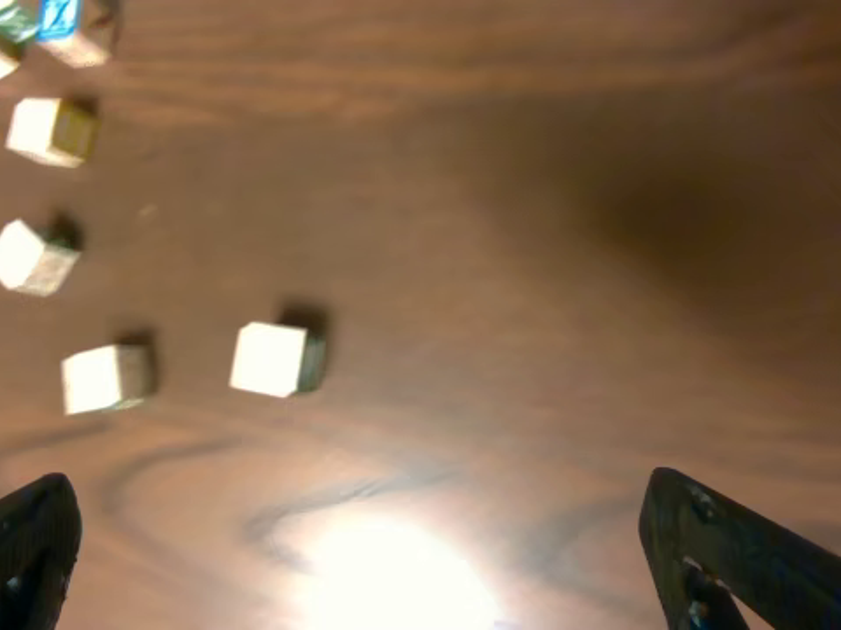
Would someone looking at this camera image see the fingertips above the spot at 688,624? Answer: yes
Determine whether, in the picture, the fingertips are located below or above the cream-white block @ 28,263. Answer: below
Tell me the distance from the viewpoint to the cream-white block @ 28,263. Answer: 32.7 cm
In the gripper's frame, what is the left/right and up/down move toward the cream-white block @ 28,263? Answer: left: 18.7 cm / down: 3.9 cm
